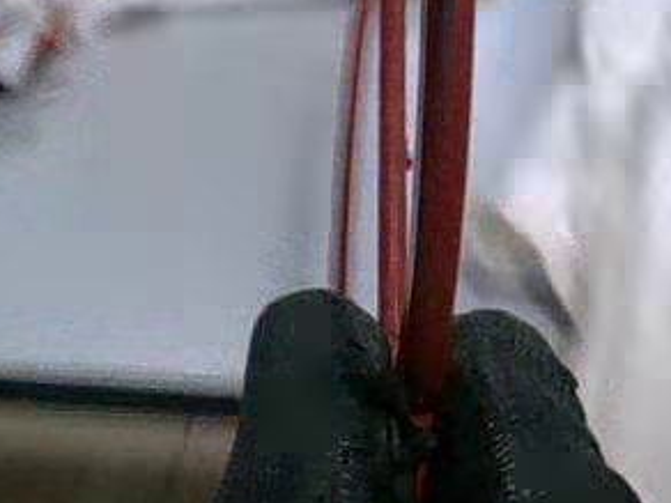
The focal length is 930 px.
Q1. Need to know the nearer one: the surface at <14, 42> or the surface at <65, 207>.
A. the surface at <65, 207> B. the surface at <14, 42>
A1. A

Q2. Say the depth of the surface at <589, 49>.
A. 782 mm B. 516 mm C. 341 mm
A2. C

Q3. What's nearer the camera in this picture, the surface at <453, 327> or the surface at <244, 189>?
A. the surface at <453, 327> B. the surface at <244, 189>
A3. A

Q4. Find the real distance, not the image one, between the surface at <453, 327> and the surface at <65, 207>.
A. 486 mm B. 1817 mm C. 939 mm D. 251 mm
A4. D

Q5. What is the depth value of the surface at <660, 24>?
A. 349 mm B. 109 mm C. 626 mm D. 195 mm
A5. A

